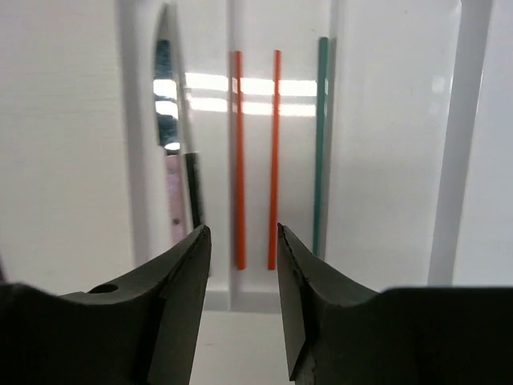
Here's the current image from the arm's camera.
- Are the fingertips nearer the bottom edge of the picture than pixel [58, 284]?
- No.
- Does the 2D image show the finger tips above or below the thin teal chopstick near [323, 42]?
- Below.
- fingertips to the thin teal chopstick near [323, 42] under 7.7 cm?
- No.
